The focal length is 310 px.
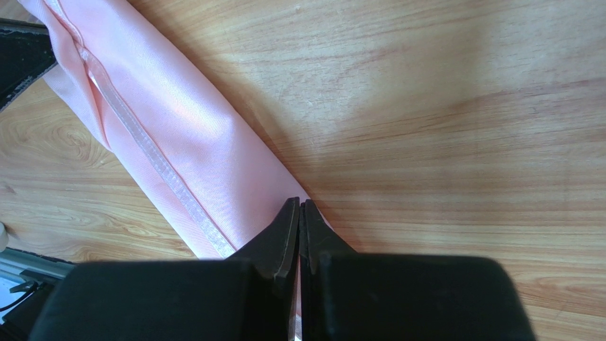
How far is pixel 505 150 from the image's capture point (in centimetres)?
11.5

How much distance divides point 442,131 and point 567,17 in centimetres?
4.9

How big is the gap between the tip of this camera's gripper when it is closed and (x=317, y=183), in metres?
0.018

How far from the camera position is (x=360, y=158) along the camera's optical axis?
14.2 cm

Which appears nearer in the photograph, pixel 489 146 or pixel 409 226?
pixel 489 146

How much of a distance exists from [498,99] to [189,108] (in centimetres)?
13.3

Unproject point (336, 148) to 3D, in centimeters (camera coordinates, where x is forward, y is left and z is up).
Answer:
(14.5, -1.8, 1.0)

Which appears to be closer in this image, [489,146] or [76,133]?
[489,146]

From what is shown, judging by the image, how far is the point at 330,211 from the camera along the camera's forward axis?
0.168 metres

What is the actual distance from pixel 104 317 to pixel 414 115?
119 mm

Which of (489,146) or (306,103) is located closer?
(489,146)

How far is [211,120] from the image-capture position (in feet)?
0.492

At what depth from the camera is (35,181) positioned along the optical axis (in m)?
0.310

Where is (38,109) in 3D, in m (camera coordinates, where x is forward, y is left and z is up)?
(0.234, 0.203, 0.046)

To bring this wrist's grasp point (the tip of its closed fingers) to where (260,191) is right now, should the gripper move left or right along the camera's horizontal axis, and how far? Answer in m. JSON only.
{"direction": "left", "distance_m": 0.019}

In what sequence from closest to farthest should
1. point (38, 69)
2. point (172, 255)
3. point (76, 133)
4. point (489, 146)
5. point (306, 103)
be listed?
point (489, 146) → point (306, 103) → point (38, 69) → point (76, 133) → point (172, 255)

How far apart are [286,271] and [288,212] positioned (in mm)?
54

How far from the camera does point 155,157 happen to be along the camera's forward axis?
0.173m

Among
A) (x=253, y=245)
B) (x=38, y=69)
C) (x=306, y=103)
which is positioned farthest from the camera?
(x=38, y=69)

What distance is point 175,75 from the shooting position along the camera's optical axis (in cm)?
14.7

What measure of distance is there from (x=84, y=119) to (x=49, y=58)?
41 mm

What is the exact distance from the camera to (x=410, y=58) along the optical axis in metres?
0.112

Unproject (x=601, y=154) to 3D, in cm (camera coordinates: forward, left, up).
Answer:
(10.4, -10.4, 0.5)

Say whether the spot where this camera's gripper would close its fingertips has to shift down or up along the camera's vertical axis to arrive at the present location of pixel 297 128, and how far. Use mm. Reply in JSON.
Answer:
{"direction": "up", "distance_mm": 37}

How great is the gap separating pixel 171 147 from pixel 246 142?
1.84 inches

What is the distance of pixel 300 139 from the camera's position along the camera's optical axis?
15.1cm

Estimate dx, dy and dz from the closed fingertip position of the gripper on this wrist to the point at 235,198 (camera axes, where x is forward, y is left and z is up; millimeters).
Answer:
(12, 33, 2)
